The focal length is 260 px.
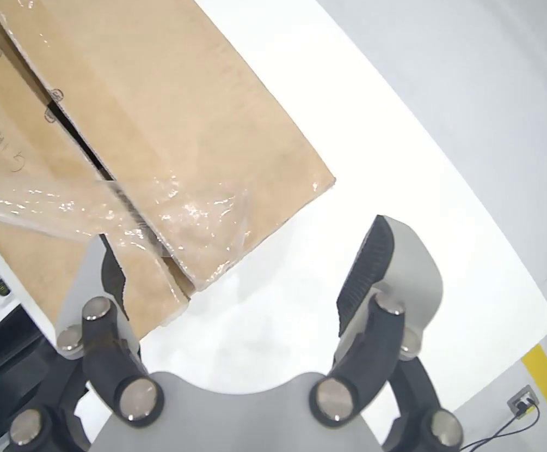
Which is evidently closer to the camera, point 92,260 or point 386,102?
point 92,260

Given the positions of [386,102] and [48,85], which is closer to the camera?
[48,85]

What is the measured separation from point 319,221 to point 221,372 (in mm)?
240

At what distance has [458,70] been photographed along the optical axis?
3.147ft

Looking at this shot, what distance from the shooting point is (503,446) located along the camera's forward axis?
41.98 inches

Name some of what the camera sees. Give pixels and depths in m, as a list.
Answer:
- box (136, 99): 0.160 m
- tape strip (18, 203): 0.166 m

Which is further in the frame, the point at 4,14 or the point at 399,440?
the point at 4,14

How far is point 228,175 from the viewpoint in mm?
171

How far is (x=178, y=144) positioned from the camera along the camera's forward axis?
16.5 centimetres

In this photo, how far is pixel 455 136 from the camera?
3.182ft

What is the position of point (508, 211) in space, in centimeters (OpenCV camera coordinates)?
(87.4, -5.0, 100.4)

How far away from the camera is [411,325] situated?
0.288ft

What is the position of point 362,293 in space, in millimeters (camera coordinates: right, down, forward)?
(30, 23, 94)

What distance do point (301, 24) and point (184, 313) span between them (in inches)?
16.51

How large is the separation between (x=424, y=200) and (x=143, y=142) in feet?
1.110

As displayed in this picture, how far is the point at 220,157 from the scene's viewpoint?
17.1 cm

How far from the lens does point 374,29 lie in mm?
929
